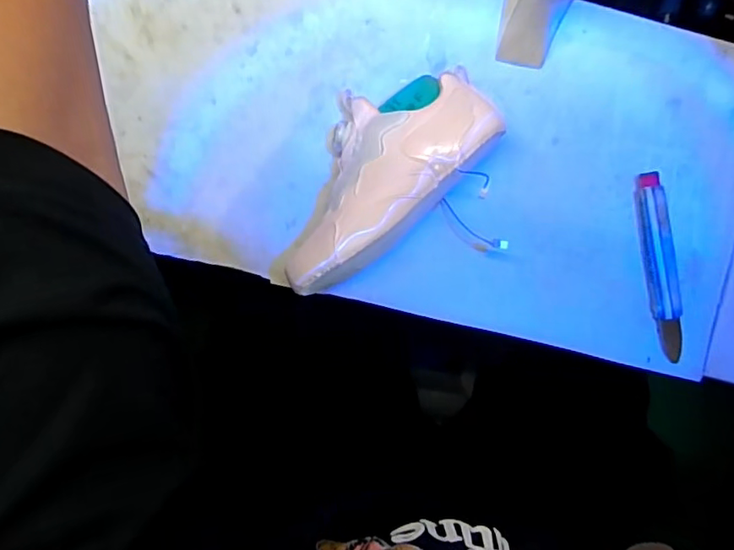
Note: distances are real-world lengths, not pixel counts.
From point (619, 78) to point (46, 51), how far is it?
45.0 centimetres

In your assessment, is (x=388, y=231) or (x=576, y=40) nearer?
(x=388, y=231)

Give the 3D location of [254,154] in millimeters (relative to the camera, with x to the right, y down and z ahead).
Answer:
(-95, -101, 473)

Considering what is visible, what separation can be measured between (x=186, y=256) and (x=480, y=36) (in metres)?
0.311

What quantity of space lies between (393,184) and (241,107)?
0.157m

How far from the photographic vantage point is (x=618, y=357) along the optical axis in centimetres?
50.8

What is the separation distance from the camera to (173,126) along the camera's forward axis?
46.5 cm

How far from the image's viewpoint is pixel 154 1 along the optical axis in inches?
18.02

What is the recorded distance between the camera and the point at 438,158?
0.413 meters

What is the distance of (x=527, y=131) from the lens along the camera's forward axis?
48.5 cm

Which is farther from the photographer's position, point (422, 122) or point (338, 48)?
point (338, 48)

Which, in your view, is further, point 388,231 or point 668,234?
point 668,234

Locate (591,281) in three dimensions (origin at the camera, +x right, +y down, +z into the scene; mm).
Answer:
(201, 6, 503)

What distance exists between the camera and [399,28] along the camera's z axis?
0.471 m

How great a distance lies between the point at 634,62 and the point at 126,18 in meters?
0.426

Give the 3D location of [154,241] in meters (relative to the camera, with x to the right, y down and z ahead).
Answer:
(-0.179, -0.028, 0.475)

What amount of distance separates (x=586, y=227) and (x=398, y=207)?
0.191 metres

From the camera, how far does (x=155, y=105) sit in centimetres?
46.6

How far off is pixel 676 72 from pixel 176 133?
0.431 m

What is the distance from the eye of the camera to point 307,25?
46.7cm

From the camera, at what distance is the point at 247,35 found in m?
0.465
